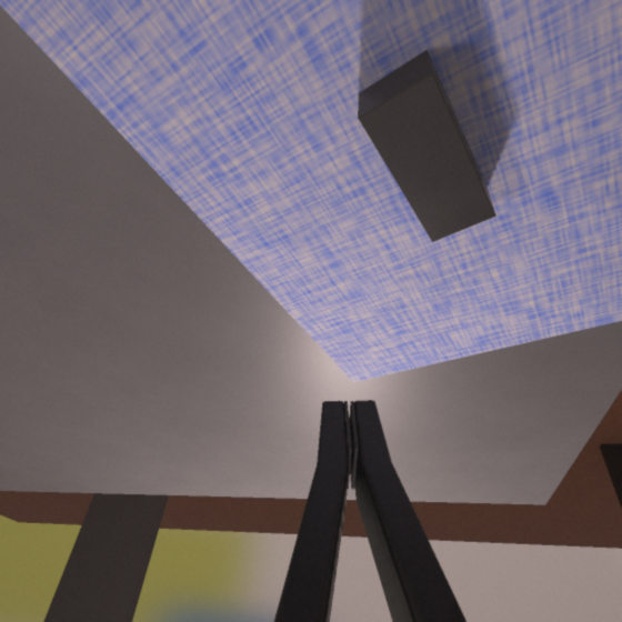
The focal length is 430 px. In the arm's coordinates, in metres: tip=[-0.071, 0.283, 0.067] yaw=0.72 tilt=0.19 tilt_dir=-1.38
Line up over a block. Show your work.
Block: pixel (425, 148)
Where the gripper would land: (355, 174)
Gap right in the image ≈ 0.029 m
Gap up in the image ≈ 0.028 m
Image right, in the arm's axes = (cos(yaw), sin(yaw)) = (cos(0.72), sin(0.72)) = (0.752, 0.659)
Image up, in the arm's axes = (-sin(yaw), cos(yaw)) = (-0.659, 0.752)
Move = gap right * image right + gap up * image up = 0.029 * (0.752, 0.659) + 0.028 * (-0.659, 0.752) = (0.003, 0.040) m
Target = tip + move = (-0.071, 0.283) + (0.003, 0.040) = (-0.068, 0.323) m
Length of the move = sqrt(0.003^2 + 0.040^2) = 0.040 m
Lined up to begin with (within 0.02 m)? 0.040 >= 0.02, so no
